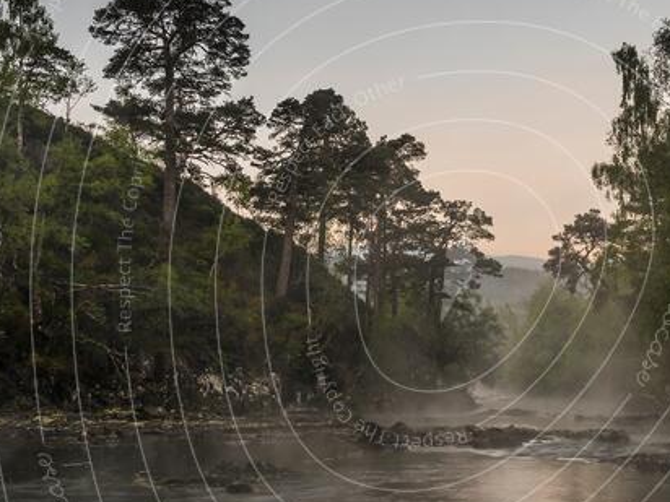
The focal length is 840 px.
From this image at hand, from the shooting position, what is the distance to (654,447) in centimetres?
3823

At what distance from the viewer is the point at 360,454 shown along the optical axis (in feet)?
130

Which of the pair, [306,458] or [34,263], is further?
[34,263]

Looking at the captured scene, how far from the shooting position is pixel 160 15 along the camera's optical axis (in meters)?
59.8

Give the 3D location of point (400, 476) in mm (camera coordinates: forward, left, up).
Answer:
(31520, -2508, -8681)

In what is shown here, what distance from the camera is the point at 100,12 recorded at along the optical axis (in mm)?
57935

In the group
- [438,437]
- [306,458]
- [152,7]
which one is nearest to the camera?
[306,458]

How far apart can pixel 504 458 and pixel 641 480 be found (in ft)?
31.2

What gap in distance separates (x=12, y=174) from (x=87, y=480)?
33983 millimetres

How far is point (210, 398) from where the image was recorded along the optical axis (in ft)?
187

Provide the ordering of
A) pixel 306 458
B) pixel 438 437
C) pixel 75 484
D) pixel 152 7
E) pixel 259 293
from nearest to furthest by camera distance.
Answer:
pixel 75 484, pixel 306 458, pixel 438 437, pixel 152 7, pixel 259 293

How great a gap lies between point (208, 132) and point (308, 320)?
16.4 m

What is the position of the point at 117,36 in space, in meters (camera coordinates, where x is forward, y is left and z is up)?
(59.05, 13.97, 13.96)

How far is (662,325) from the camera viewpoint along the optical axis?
47.4 m

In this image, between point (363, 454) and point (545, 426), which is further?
point (545, 426)

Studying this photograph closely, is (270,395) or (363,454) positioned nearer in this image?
(363,454)

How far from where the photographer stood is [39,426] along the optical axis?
4461 cm

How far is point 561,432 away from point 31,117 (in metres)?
48.7

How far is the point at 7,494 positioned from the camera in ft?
84.2

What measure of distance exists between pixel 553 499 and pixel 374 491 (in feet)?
19.7

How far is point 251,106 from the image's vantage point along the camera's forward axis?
61.7 meters

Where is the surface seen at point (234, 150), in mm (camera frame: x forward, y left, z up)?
(61342, 6839, 6997)

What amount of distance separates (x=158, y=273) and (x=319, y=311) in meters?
18.8
